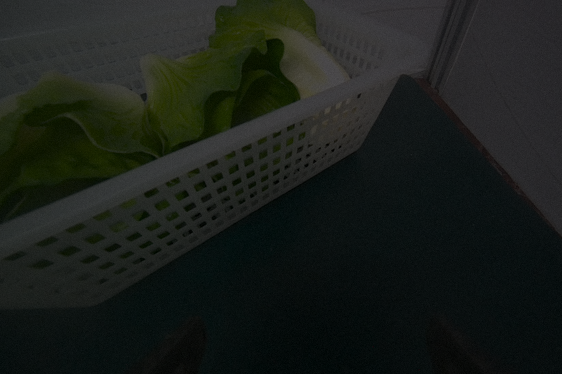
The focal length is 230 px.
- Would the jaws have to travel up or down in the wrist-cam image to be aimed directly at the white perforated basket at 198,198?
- up
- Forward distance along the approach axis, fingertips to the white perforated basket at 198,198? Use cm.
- 7.3 centimetres
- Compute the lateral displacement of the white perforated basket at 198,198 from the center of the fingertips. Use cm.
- 7.7 centimetres left
